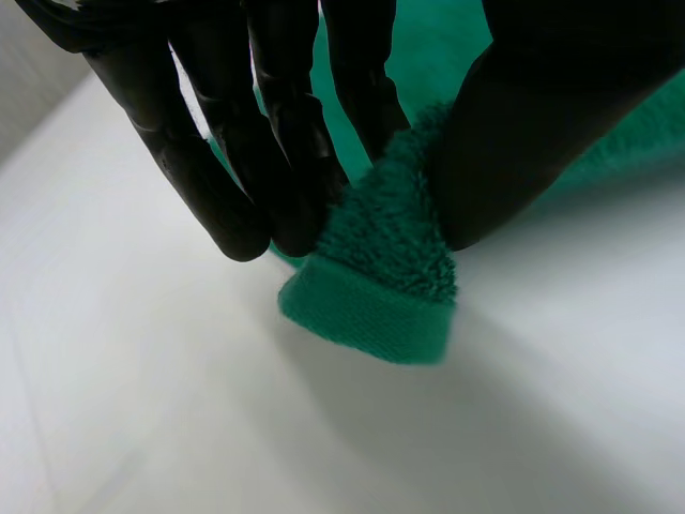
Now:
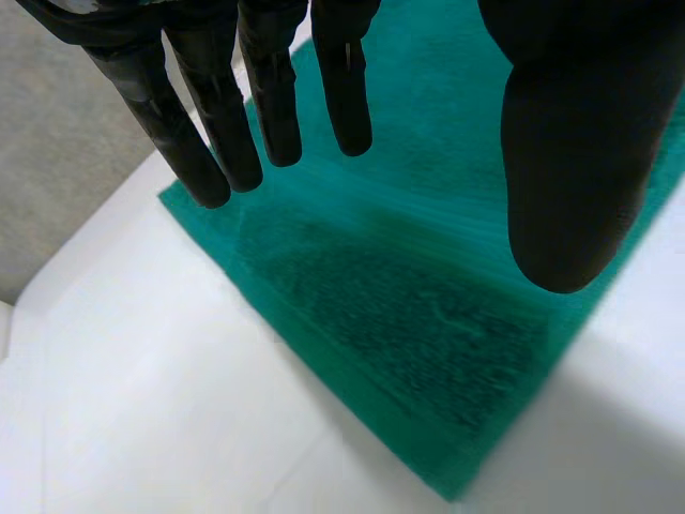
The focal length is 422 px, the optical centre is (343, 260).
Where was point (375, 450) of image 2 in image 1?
[290, 332]
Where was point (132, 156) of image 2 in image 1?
[63, 85]
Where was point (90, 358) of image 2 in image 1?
[50, 280]
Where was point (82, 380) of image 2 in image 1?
[47, 298]
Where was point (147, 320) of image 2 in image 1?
[103, 247]
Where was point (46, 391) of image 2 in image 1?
[9, 309]
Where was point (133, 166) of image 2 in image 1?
[64, 96]
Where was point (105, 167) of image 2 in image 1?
[34, 95]
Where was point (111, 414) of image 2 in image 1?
[81, 323]
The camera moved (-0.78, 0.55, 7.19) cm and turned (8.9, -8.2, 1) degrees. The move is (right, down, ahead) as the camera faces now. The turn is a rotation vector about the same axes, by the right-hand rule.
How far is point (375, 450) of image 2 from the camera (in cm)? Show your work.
In image 1: (290, 332)
Lens distortion: small
With the camera's turn undone = (290, 332) rotated by (-8.9, 8.2, -1) degrees = (352, 402)
Parallax in y = 402 - 450 = -48 px
Pixels from centre = 402 - 260 = 142 px
Depth = (focal length * move down - pixels from centre * move ahead) / parallax = (422 * 0.55 - 142 * 7.19) / (-48) = (232.1 - 1020.98) / (-48) = -788.88 / (-48) = 16.4 cm
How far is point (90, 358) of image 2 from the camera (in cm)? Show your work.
In image 1: (50, 280)
Lens distortion: small
With the camera's turn undone = (50, 280) rotated by (-8.9, 8.2, -1) degrees = (128, 347)
Parallax in x = 128 - 90 = 38 px
Pixels from centre = 128 - 343 = -215 px
Depth = (focal length * move right - pixels from centre * move ahead) / parallax = (422 * (-0.78) - (-215) * 7.19) / 38 = (-329.16 - (-1545.85)) / 38 = 1216.69 / 38 = 32.0 cm
